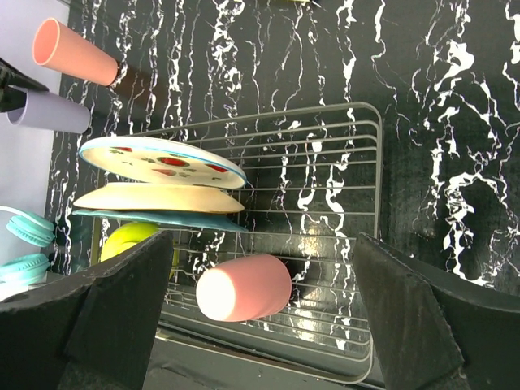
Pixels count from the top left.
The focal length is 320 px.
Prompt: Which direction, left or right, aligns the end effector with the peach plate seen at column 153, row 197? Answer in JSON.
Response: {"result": "left"}

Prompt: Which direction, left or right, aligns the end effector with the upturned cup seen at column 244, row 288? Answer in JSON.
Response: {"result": "left"}

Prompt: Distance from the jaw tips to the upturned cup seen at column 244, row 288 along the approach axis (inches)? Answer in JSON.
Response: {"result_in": 2.3}

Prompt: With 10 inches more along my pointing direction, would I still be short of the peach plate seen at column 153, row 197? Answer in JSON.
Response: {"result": false}

